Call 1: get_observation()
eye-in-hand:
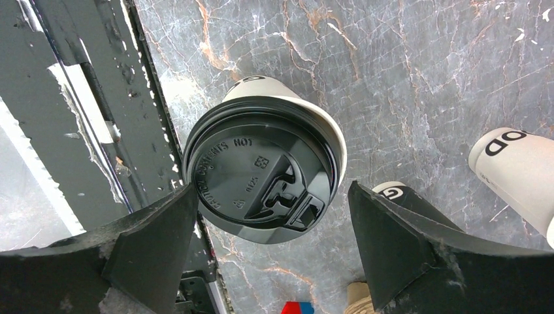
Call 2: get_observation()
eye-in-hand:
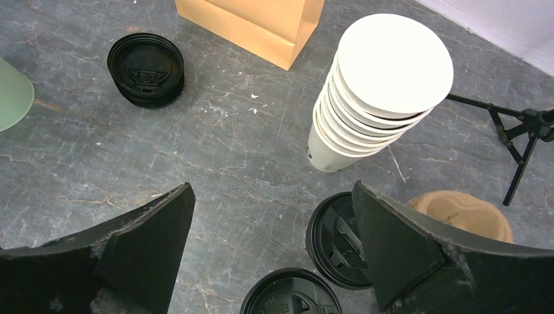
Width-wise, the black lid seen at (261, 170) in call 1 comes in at 8.3 cm.
